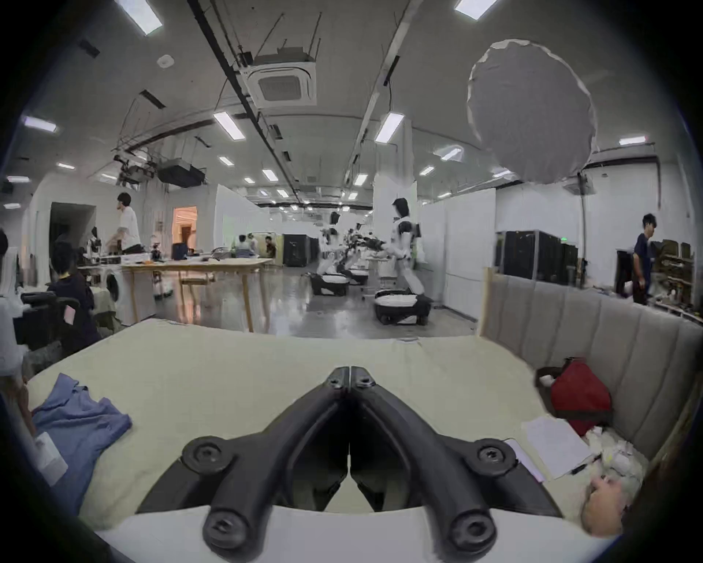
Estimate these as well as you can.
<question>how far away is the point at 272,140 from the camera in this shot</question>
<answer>Around 6.26 m.</answer>
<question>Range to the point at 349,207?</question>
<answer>Around 8.35 m.</answer>
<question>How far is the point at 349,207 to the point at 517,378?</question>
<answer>Around 8.57 m.</answer>
